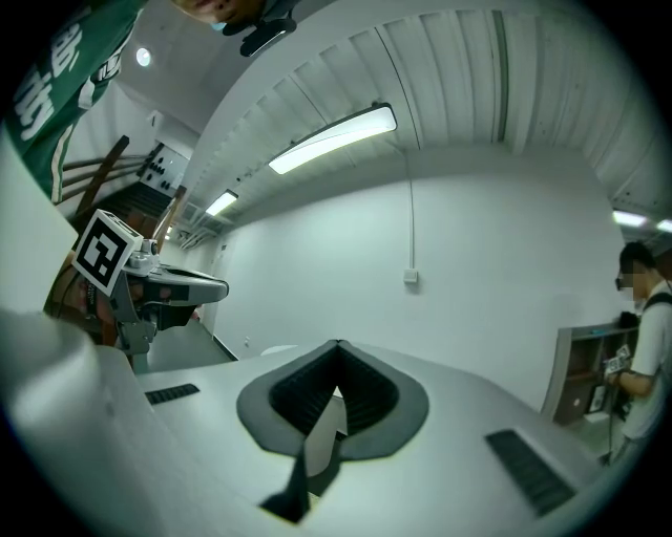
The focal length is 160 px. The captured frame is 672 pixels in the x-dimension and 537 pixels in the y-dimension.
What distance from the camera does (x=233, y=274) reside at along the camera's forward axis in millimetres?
2368

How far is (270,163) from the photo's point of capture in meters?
1.275

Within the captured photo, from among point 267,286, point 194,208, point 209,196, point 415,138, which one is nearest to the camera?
point 415,138

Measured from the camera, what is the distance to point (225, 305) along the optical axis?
2.279 metres

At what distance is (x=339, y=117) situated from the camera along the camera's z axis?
3.541ft

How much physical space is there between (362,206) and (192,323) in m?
4.193

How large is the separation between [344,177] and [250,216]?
1.989 meters

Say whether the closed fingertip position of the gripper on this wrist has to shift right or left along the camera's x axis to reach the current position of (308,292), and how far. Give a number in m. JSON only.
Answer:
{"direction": "left", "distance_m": 0.253}

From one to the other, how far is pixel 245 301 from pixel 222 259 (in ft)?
5.258

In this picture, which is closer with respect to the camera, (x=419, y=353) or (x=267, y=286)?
(x=419, y=353)

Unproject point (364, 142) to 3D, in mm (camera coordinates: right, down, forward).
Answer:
(269, -1195, 1292)

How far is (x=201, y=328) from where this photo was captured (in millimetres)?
2617

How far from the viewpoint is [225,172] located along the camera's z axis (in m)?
1.835

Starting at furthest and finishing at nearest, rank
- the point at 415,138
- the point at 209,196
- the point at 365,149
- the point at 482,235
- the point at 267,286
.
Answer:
the point at 209,196
the point at 267,286
the point at 365,149
the point at 415,138
the point at 482,235

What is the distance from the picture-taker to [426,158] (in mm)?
1150

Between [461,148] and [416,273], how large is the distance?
1.234 metres

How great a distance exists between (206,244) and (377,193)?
5.290 m

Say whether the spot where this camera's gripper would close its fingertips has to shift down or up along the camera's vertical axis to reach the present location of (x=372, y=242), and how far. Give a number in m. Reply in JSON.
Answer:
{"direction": "up", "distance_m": 0.235}

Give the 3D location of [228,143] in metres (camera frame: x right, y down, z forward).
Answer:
(-1.254, -1.425, 1.349)

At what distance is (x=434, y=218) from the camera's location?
1.007m

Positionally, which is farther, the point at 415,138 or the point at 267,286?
the point at 267,286

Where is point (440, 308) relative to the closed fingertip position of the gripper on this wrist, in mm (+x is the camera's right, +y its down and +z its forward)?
(631, 206, 738)

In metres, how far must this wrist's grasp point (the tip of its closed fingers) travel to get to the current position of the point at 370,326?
1.027

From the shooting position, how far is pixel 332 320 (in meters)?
1.202

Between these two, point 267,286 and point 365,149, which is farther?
point 267,286

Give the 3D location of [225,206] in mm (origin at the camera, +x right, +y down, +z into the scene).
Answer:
(-1787, -963, 2154)

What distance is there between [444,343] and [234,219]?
4066mm
